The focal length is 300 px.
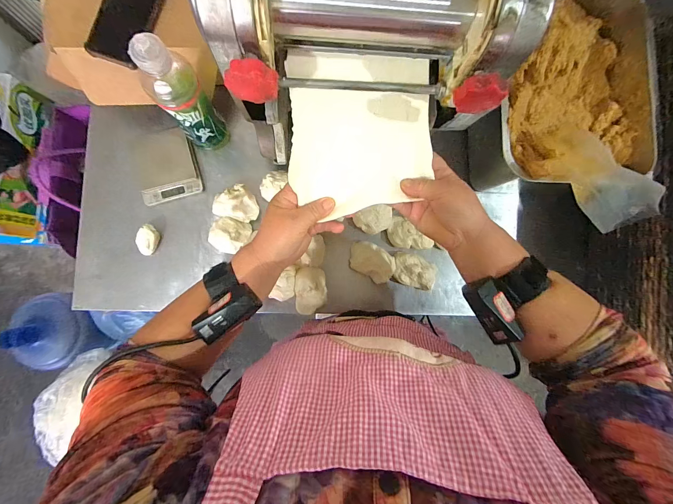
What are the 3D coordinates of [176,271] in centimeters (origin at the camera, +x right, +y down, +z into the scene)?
(-29.2, 3.6, 54.6)

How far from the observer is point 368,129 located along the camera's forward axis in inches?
13.84

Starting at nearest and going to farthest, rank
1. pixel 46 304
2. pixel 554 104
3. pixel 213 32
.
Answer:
pixel 213 32 < pixel 554 104 < pixel 46 304

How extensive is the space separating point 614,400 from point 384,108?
357 mm

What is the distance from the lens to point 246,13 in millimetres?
233

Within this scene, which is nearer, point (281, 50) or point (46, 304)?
point (281, 50)

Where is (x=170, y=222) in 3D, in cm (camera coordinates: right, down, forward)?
(-30.5, -5.4, 55.2)

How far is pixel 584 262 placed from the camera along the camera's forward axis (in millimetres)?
595

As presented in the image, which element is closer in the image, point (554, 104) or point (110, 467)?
point (110, 467)

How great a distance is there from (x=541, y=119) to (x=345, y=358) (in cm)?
51.8

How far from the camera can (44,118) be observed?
2.445ft

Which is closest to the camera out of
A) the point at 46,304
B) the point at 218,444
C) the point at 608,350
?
the point at 218,444

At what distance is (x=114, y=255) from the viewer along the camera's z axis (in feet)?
1.792

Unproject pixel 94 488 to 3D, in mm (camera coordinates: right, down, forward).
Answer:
(-148, 145, 184)

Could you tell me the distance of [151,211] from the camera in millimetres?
550

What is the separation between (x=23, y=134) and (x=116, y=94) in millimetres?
375

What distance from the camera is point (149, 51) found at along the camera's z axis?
35.1cm

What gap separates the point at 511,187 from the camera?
0.567 m

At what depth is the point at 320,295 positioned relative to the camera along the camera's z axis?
1.711 ft

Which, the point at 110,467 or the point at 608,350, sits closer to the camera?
the point at 110,467

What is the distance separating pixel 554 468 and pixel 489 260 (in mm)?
188

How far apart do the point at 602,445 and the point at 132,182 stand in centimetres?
71.7

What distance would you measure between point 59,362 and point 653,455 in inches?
50.98
